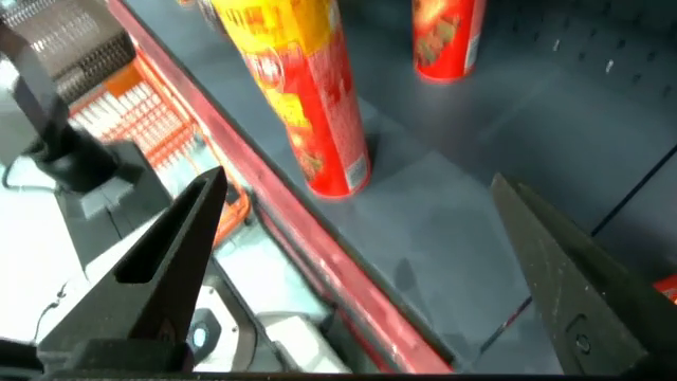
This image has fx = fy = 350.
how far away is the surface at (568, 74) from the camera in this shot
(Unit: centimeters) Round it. 36cm
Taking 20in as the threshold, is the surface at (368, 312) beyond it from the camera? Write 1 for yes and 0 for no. 0
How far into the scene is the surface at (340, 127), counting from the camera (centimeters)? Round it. 25cm
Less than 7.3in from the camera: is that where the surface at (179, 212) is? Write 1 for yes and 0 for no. 1
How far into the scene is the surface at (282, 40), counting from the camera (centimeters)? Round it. 18cm
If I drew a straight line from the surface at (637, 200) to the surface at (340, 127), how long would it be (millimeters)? 248mm
